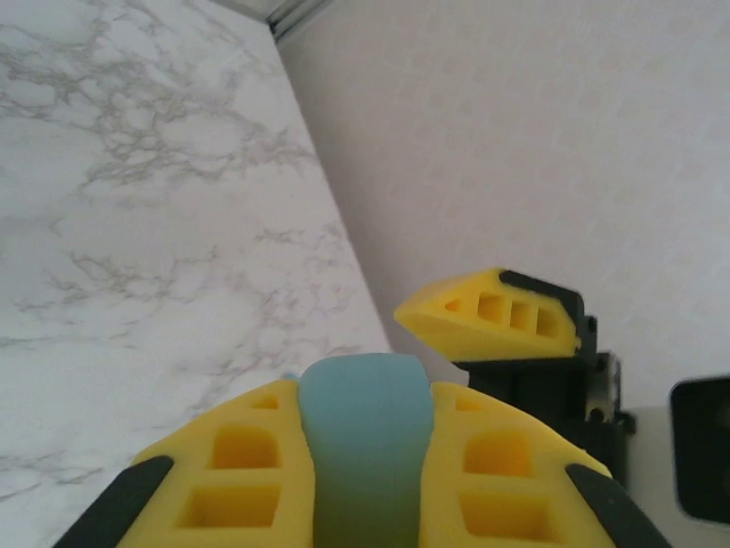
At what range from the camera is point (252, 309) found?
0.497 m

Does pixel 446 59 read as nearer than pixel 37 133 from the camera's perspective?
No

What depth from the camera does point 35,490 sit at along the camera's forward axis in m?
0.291

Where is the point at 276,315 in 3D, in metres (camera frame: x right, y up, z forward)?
(-0.102, -0.050, 0.525)

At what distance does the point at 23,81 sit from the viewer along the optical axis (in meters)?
0.367

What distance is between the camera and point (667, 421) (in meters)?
0.157

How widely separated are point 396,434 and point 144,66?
1.749 ft

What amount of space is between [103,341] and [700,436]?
15.03 inches

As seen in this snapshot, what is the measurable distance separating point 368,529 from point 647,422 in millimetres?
140

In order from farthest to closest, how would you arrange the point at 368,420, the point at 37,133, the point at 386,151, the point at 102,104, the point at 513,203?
the point at 386,151 → the point at 513,203 → the point at 102,104 → the point at 37,133 → the point at 368,420

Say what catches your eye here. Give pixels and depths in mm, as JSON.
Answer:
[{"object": "case", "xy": [365, 446], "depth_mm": 72}]

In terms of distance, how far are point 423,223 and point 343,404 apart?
65.9cm

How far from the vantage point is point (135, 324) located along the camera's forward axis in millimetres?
381

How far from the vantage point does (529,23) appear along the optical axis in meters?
0.595

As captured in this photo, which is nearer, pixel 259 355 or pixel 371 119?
pixel 259 355

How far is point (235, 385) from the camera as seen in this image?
0.446 meters

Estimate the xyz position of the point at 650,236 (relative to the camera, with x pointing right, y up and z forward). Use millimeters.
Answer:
(374, 47, 572)

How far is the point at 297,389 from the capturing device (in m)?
0.086
